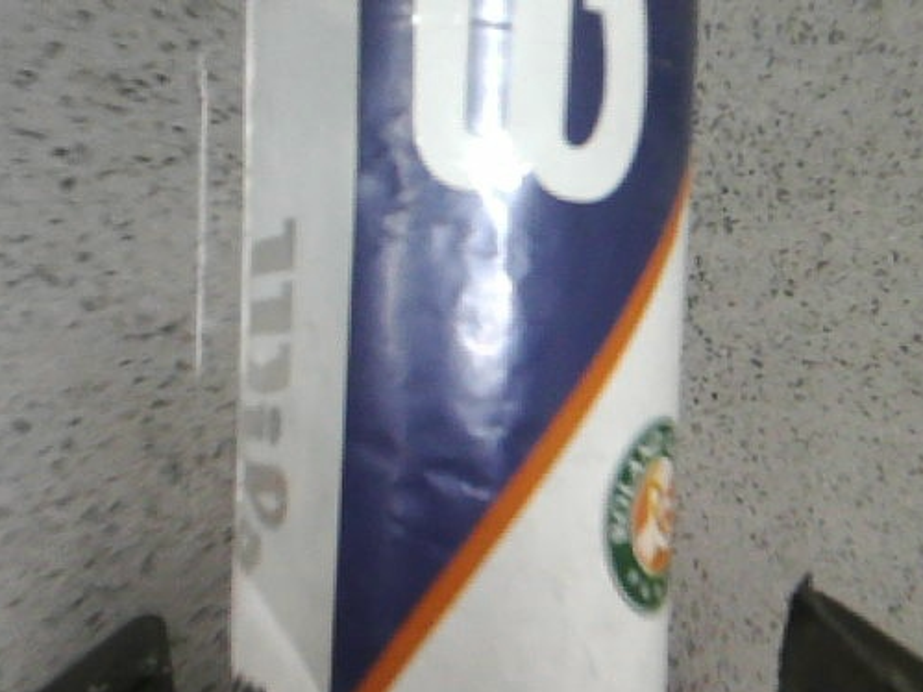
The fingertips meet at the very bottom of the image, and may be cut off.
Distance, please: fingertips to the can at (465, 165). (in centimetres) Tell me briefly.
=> roughly 6.8 centimetres
